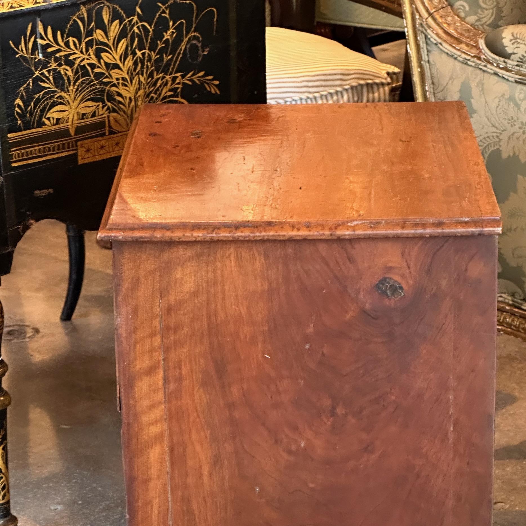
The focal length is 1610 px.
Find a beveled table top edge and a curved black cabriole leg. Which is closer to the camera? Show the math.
Beveled table top edge: at (307, 231), depth ≈ 197.2 cm
Curved black cabriole leg: at (73, 269), depth ≈ 320.5 cm
Depths: 197.2 < 320.5
Answer: beveled table top edge
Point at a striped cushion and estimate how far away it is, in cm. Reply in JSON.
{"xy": [322, 70], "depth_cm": 340.8}
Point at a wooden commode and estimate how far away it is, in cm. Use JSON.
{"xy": [306, 372], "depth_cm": 205.7}
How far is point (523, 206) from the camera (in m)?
2.51
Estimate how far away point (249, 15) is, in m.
2.50
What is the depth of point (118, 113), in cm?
240.3
